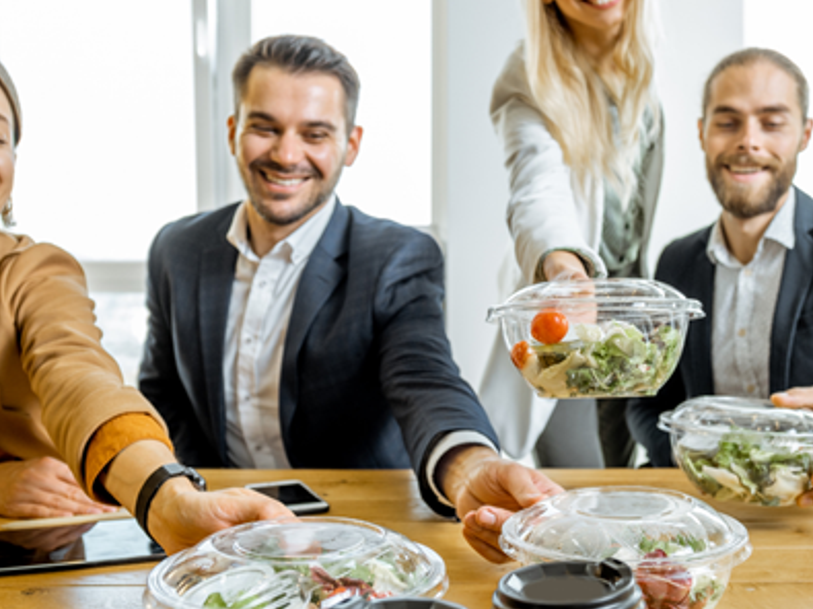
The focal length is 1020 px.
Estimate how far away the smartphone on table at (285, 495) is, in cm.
146.4
